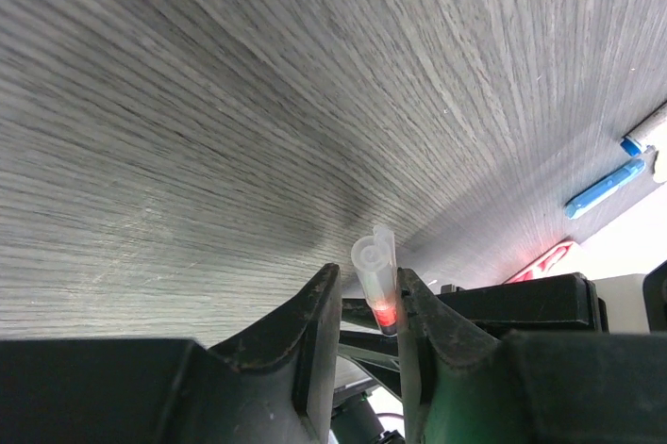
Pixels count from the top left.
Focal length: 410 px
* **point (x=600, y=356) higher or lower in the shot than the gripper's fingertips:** lower
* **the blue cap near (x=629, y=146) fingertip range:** 22.8 centimeters
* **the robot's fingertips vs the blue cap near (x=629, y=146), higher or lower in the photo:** lower
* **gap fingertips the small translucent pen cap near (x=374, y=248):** 1.8 centimeters
